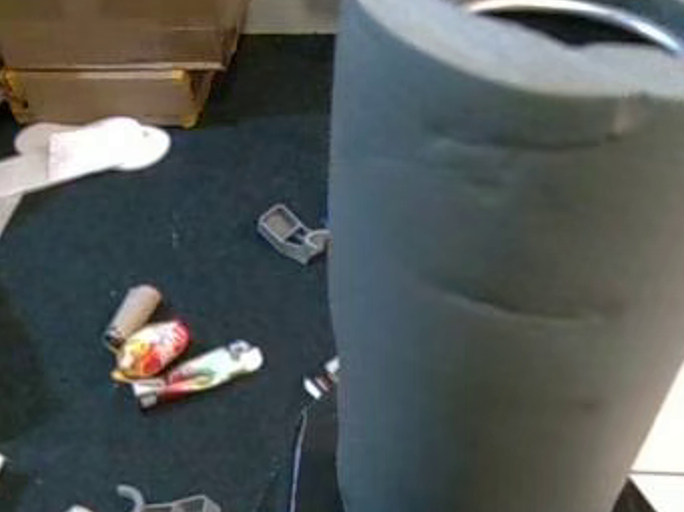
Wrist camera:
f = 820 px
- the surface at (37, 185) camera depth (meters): 1.29
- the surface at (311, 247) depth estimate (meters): 1.15
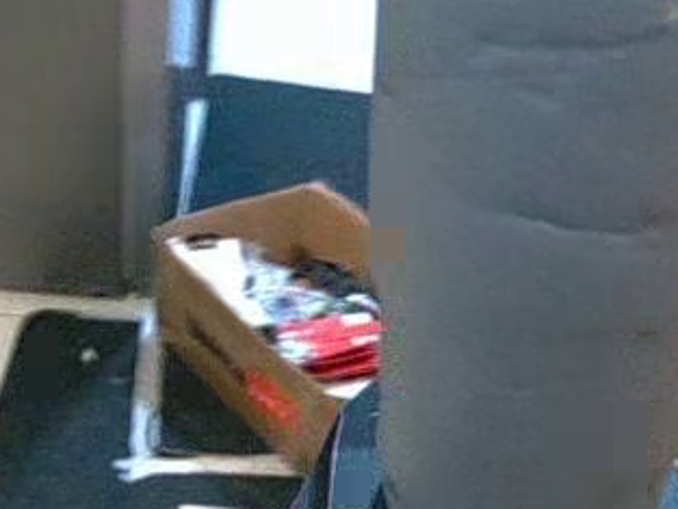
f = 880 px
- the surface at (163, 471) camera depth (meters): 1.14
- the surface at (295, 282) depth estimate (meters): 1.36
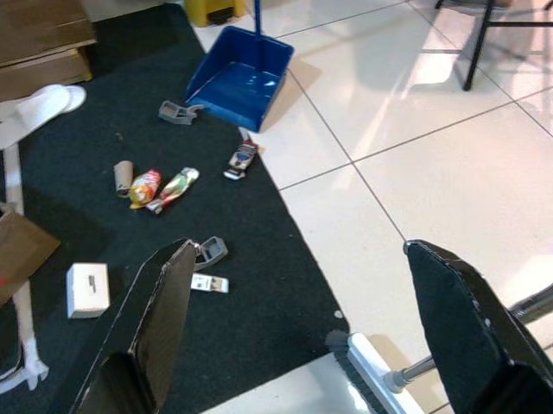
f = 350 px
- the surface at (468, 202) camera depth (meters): 0.91
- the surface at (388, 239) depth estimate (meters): 0.86
